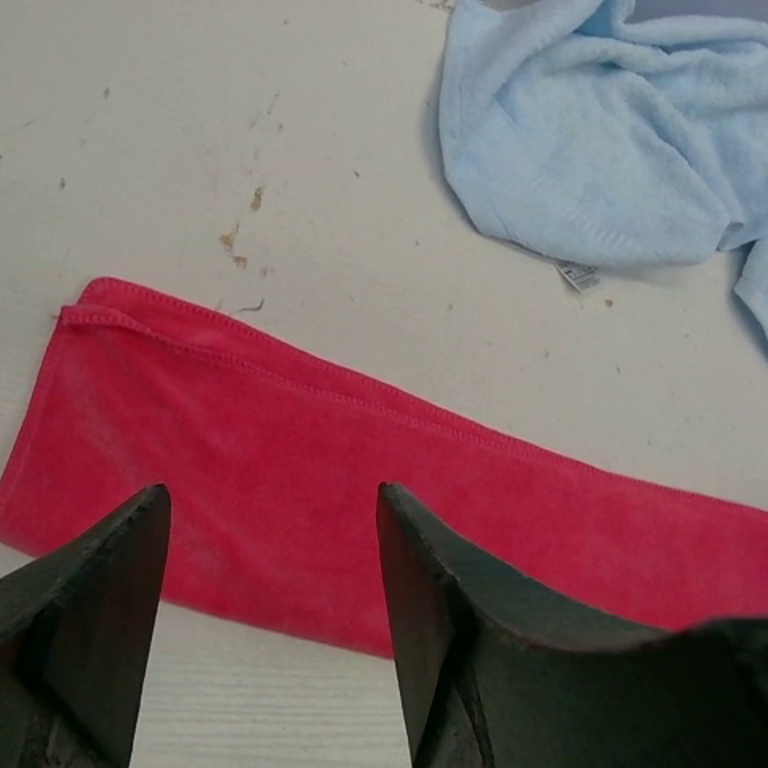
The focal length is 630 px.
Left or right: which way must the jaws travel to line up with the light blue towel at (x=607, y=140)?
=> right
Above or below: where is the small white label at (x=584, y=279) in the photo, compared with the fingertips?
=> Above.
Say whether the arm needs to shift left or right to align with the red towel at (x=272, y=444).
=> left
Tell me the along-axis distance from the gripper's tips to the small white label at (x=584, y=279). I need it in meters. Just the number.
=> 0.259
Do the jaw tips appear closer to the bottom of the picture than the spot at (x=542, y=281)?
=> Yes.
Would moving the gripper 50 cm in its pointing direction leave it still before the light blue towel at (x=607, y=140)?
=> No.
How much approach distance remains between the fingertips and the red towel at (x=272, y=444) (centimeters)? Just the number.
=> 12.0
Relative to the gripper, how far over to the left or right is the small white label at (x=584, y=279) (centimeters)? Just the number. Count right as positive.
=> 19.9
